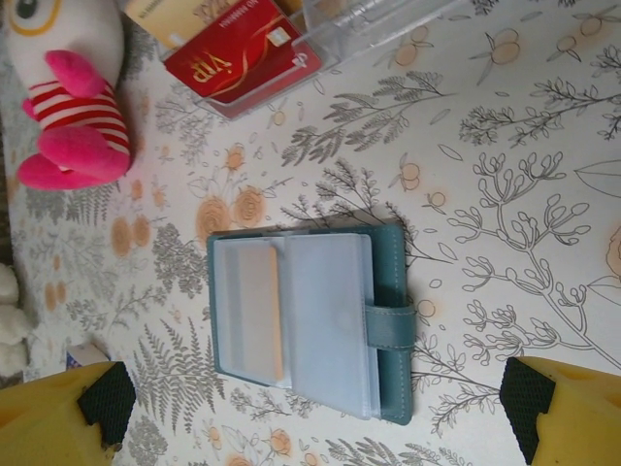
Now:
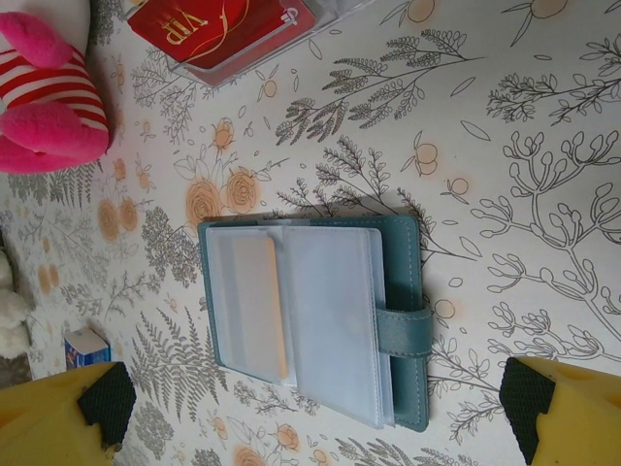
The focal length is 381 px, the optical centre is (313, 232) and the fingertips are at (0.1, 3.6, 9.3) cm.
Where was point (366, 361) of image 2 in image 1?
[355, 355]
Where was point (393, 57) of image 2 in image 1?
[383, 93]
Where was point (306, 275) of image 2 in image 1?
[304, 278]
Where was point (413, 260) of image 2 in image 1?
[399, 264]
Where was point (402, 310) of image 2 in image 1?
[388, 306]
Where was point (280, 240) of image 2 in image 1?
[282, 248]
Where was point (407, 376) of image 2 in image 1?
[392, 371]
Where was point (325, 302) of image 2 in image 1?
[320, 303]
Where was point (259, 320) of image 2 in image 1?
[259, 325]
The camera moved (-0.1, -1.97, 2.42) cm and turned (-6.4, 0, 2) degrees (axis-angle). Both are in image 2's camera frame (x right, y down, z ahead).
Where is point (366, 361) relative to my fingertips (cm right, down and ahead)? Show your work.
Same point in image 1: (355, 355)
Lens distortion: small
Corrected for the turn = (355, 355) rotated by (6.4, 0, -2) degrees = (357, 308)
Parallax in y = 308 - 361 = -53 px
Pixels from centre = 308 - 232 = 76 px
Depth = (focal length * move down - pixels from centre * move ahead) / parallax = (381 * (-1.97) - 76 * 2.42) / (-53) = (-750.57 - 183.92) / (-53) = -934.49 / (-53) = 17.6 cm
Right of the camera = (x - centre x) * depth / focal length = (366 - 313) * 17.6 / 381 = 2.4 cm
Down from the camera = (y - centre y) * depth / focal length = (361 - 232) * 17.6 / 381 = 6.0 cm
From the fingertips = (right, down, depth) - fingertips = (2.4, 6.0, 17.6) - (0.1, 3.6, 9.3) = (2.3, 2.4, 8.3) cm
Would closing now pinch that exact spot? no
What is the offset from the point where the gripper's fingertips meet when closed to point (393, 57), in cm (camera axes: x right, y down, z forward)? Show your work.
Same point in image 1: (383, 93)
Lens distortion: small
Corrected for the turn = (383, 93) rotated by (6.4, 0, -2) degrees = (381, 40)
Parallax in y = 40 - 57 = -17 px
Pixels from centre = 40 - 232 = -192 px
Depth = (focal length * move down - pixels from centre * move ahead) / parallax = (381 * (-1.97) - (-192) * 2.42) / (-17) = (-750.57 - (-464.64)) / (-17) = -285.93 / (-17) = 16.8 cm
Right of the camera = (x - centre x) * depth / focal length = (393 - 313) * 16.8 / 381 = 3.5 cm
Down from the camera = (y - centre y) * depth / focal length = (57 - 232) * 16.8 / 381 = -7.7 cm
From the fingertips = (right, down, depth) - fingertips = (3.5, -7.7, 16.8) - (0.1, 3.6, 9.3) = (3.4, -11.3, 7.5) cm
Would closing now pinch that exact spot? no
